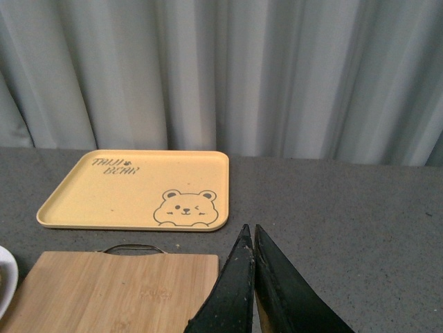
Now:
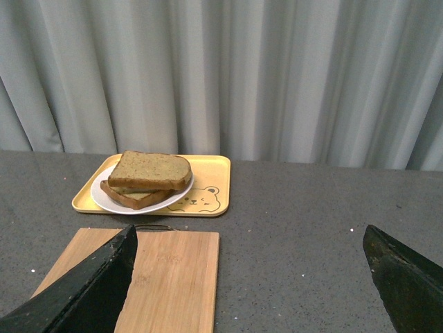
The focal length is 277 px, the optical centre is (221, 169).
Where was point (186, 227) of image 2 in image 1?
[177, 246]
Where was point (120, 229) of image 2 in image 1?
[94, 253]
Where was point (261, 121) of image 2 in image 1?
[264, 111]
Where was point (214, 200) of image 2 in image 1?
[211, 209]
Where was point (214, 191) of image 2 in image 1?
[211, 196]
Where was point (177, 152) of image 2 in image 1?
[166, 147]
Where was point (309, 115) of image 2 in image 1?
[320, 104]
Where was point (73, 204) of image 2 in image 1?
[38, 217]
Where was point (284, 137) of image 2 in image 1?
[291, 129]
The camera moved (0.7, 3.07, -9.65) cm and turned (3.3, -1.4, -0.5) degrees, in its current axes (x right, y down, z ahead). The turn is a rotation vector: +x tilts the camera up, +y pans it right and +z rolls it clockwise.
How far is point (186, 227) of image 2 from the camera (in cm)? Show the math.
Match in image 1: (177, 246)
Lens distortion: small
With the camera's turn undone = (177, 246) rotated by (-3.3, 1.4, 0.5) degrees = (182, 263)
Disparity in y = 263 - 227 = 36 px
Pixels from centre = 263 - 169 = 94 px
Depth = (focal length × move down - pixels from centre × move ahead) / disparity = (277 × 3.07 - 94 × (-9.65)) / 36 = (850.39 - (-907.1)) / 36 = 1757.49 / 36 = 48.8 cm
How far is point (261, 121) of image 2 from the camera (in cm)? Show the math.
Match in image 1: (264, 111)
Lens distortion: small
With the camera's turn undone = (264, 111) rotated by (-3.3, 1.4, 0.5) degrees = (271, 128)
Disparity in x = 271 - 261 = 10 px
Pixels from centre = 271 - 221 = 50 px
Depth = (focal length × move right - pixels from centre × move ahead) / disparity = (277 × 0.7 - 50 × (-9.65)) / 10 = (193.9 - (-482.5)) / 10 = 676.4 / 10 = 67.6 cm
